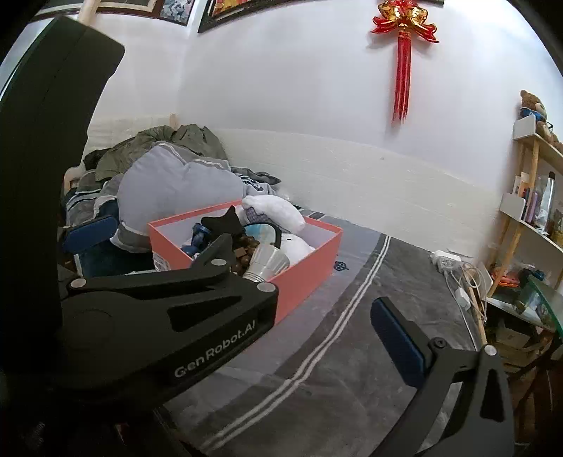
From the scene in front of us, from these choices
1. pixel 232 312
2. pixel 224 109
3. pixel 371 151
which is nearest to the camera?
pixel 232 312

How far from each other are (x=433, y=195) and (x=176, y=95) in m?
1.714

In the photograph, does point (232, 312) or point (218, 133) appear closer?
point (232, 312)

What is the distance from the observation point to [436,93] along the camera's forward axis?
563 millimetres

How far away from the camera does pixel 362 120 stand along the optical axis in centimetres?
77.1

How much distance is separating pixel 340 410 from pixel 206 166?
657 mm

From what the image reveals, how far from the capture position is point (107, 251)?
49.3 cm

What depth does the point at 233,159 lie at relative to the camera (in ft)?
3.818

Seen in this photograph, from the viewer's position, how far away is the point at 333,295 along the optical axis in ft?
1.602

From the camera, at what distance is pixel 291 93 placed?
2.877 feet

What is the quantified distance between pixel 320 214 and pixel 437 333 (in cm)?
71.0

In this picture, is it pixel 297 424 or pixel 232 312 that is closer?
pixel 232 312

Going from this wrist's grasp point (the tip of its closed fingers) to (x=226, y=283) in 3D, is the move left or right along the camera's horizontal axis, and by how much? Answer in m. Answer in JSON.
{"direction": "left", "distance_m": 0.026}

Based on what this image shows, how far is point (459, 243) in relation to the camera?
707 mm

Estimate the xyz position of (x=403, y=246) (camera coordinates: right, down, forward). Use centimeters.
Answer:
(48.9, 3.3, 79.1)

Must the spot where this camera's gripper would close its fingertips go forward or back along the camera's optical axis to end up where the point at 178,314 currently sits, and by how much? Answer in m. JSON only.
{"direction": "back", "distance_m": 0.063}

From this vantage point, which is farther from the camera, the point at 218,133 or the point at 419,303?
the point at 218,133

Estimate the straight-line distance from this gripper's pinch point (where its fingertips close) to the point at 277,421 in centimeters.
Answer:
22.5

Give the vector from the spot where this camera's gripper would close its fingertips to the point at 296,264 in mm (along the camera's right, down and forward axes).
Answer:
(21, 5, 219)

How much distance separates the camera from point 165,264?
389 mm

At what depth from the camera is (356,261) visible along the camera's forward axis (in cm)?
64.7

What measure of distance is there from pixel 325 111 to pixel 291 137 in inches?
8.18

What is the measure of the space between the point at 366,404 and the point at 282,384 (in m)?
0.136

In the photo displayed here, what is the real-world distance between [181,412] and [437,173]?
3.371ft

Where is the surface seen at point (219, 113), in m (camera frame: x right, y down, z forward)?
(-0.379, -0.749, 1.111)

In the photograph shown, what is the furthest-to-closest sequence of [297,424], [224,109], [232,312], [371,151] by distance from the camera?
1. [224,109]
2. [371,151]
3. [297,424]
4. [232,312]

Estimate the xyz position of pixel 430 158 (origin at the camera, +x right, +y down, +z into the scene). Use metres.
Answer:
(0.591, -0.321, 0.683)
